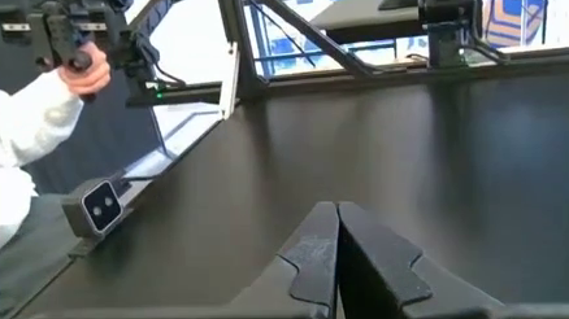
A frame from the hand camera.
Looking through the camera, the spot at pixel x=342, y=274 is about 9.1 cm away.
Looking through the camera, the spot at pixel x=439, y=274 is about 6.8 cm away.
The picture puts the spot at pixel x=74, y=285 at a depth of 38.0 cm.
